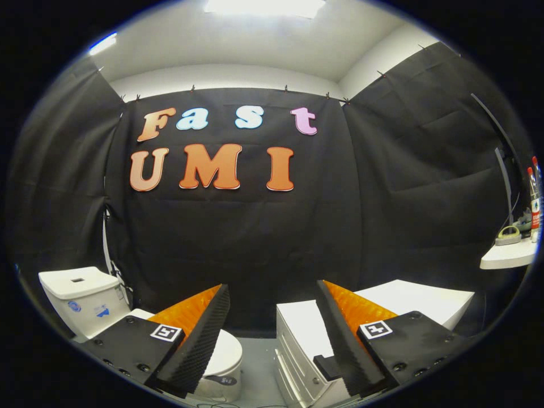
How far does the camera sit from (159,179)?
41.73 inches

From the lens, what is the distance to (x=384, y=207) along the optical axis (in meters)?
1.035

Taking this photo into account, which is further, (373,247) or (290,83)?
(290,83)

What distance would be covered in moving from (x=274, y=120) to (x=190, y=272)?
133.5cm

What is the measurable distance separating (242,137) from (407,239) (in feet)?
4.168

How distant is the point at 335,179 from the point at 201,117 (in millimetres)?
1092

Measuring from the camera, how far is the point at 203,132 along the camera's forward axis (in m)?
1.131

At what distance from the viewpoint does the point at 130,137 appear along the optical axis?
1.060m

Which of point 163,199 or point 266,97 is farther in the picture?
point 266,97

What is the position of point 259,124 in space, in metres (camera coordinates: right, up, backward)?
(-0.090, 0.644, -1.197)

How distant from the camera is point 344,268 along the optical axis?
112.7cm

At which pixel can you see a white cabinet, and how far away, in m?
(302, 334), 0.299 m

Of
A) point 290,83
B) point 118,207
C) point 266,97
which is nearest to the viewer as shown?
point 118,207

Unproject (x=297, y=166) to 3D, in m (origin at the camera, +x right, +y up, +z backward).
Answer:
(0.164, 0.279, -1.184)

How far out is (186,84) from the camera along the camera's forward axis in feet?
4.014

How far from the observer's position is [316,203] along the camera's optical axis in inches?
46.53

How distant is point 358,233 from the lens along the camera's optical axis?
3.809ft

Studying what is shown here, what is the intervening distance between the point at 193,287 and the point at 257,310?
48.2 cm

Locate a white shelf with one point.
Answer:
[508,258]
